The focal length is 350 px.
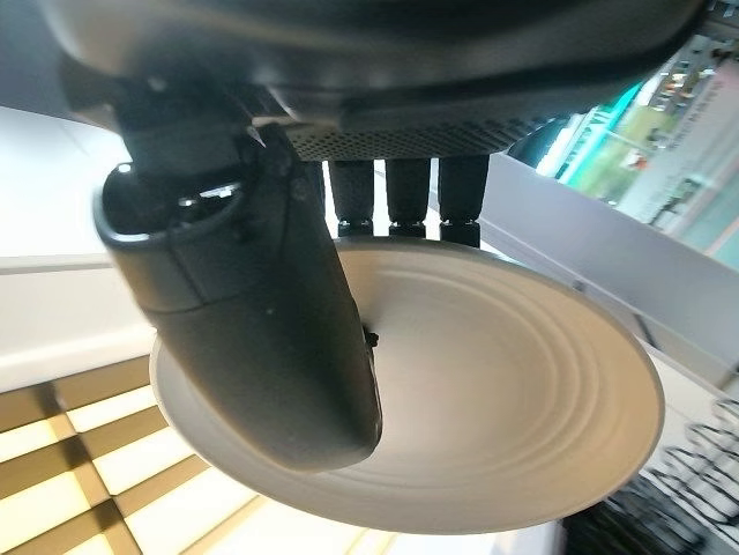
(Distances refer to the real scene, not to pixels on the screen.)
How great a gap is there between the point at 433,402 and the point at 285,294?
0.400ft

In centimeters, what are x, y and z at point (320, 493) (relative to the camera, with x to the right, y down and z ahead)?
(-2.6, 11.1, 18.9)

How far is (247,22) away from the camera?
39 mm

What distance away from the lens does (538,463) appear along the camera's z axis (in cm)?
16.3

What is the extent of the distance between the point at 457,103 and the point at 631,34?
22 millimetres

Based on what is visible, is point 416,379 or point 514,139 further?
point 416,379

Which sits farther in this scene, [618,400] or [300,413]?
[618,400]

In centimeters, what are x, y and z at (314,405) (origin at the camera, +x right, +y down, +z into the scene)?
(-1.1, 2.5, 7.4)

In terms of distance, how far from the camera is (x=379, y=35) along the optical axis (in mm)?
41

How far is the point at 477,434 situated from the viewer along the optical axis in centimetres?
16.9

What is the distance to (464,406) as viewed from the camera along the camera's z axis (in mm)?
158

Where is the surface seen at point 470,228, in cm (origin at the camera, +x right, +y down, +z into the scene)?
(3.9, -2.2, 13.1)

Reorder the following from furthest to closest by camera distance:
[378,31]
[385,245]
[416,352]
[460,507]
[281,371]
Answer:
1. [460,507]
2. [416,352]
3. [385,245]
4. [281,371]
5. [378,31]

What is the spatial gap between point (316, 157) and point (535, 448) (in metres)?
0.159

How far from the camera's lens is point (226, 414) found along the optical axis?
72mm

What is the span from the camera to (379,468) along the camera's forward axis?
190 mm

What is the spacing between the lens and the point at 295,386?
69mm

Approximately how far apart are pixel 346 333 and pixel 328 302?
0.011m

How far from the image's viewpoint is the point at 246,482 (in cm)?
18.0

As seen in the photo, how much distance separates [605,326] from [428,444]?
0.109 metres

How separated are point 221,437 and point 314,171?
0.134 metres

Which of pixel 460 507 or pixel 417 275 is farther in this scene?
pixel 460 507

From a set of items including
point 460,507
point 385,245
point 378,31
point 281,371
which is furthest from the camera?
point 460,507
